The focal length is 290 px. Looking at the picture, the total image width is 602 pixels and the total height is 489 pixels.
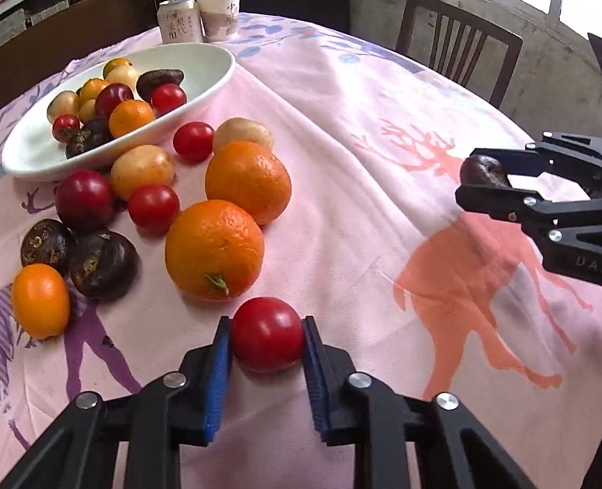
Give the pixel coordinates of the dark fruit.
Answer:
[478, 169]

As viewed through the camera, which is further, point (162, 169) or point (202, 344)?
point (162, 169)

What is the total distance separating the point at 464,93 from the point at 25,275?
1.448 ft

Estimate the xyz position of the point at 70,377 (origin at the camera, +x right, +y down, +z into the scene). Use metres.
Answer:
(-0.116, 0.069, 0.103)

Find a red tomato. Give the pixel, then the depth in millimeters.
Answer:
(267,336), 104 millimeters

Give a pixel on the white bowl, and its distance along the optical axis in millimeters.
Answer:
(202, 70), 265 millimeters

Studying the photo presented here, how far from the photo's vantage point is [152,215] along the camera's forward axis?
144 millimetres

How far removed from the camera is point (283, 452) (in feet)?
0.317

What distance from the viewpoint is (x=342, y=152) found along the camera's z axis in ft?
0.670

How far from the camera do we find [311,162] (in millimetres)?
198

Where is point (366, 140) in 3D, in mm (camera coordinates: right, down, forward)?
(52, -80, 215)

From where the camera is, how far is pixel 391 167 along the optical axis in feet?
0.657

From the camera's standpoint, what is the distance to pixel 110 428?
5.5cm

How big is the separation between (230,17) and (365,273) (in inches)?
17.09

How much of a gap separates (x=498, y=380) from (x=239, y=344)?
13.2 centimetres

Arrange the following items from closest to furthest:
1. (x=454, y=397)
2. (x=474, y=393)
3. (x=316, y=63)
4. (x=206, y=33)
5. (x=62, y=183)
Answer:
(x=454, y=397), (x=474, y=393), (x=62, y=183), (x=316, y=63), (x=206, y=33)

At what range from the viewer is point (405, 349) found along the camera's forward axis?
12.6 centimetres

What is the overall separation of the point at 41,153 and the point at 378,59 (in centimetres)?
40.9

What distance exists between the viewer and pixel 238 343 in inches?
4.19

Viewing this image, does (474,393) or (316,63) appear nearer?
(474,393)
